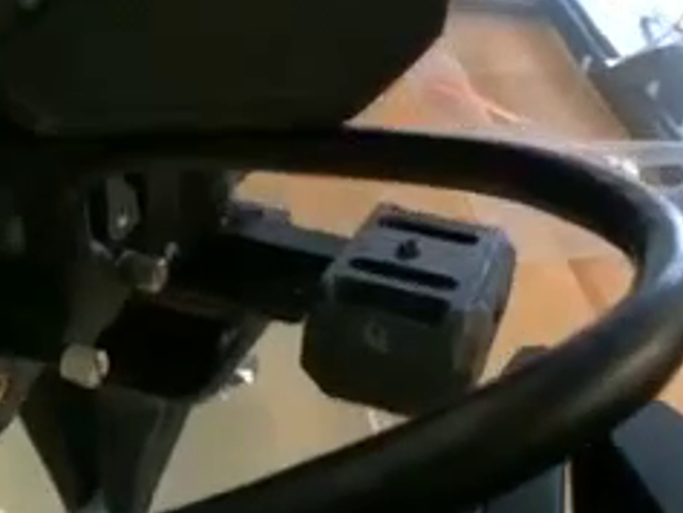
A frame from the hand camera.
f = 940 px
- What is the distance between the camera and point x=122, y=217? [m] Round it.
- Around 0.17 m
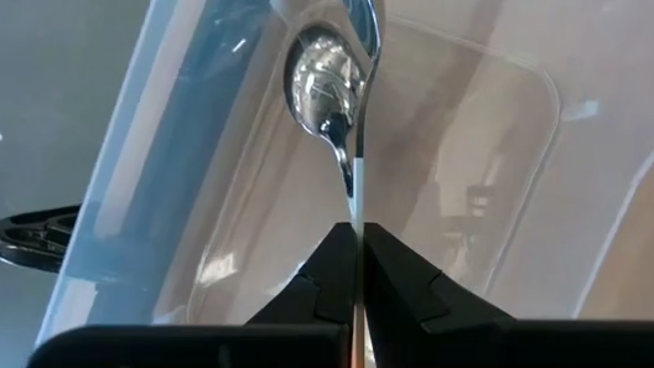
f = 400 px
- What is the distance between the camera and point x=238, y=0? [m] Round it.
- Around 0.17 m
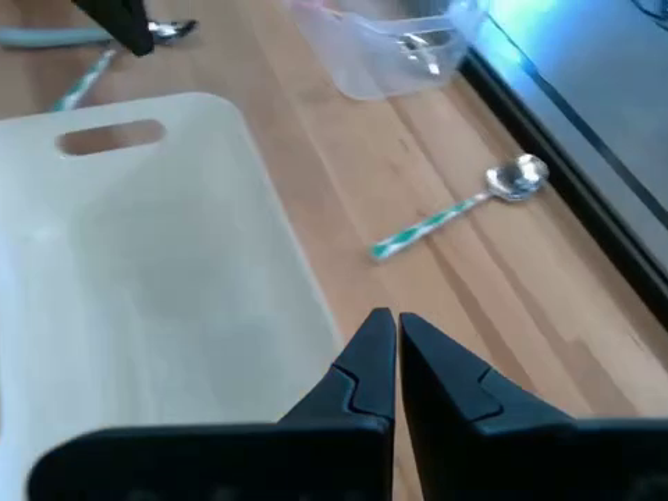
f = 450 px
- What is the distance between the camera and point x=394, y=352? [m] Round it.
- Around 0.08 m
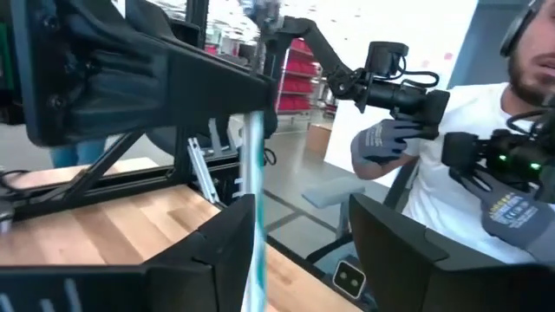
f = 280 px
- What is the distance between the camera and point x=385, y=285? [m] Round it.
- Around 0.08 m
